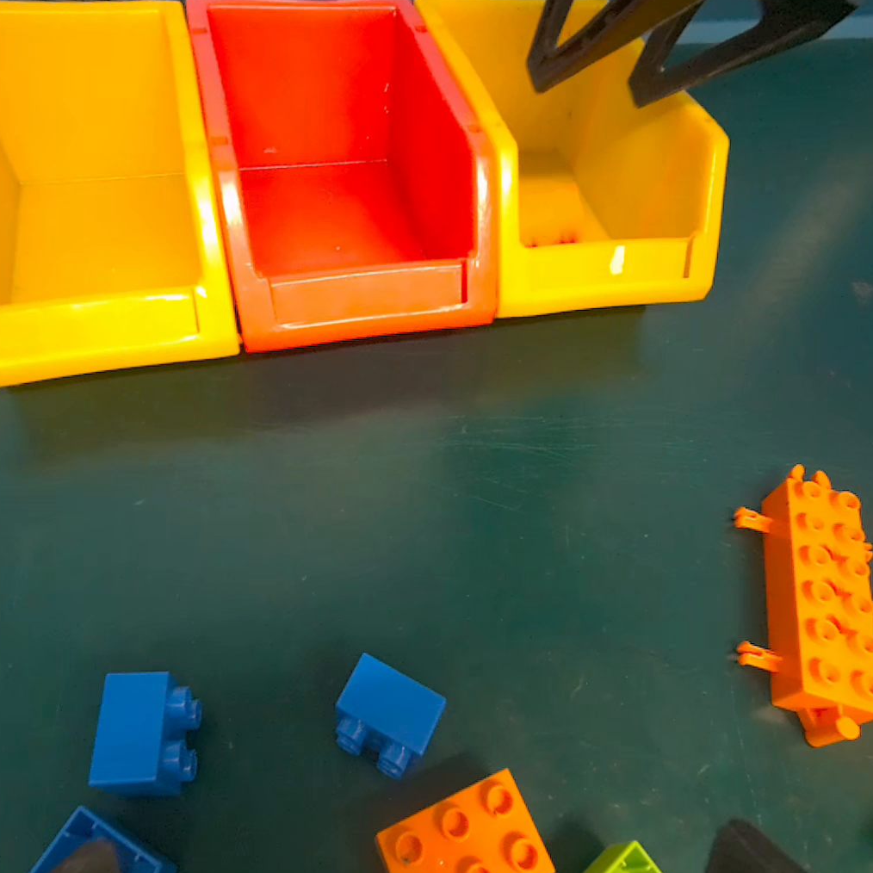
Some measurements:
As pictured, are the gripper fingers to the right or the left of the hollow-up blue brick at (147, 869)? Right.
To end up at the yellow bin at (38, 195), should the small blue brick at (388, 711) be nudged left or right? Left.
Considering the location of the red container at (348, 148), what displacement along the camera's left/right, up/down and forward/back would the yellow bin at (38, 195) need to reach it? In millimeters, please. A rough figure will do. 170mm to the right; 43mm up; 31mm forward.
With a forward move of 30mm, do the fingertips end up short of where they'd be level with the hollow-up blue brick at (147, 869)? Yes.
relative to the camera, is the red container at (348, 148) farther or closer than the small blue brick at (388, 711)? Farther.
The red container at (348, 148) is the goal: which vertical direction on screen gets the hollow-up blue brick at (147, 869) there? Up.
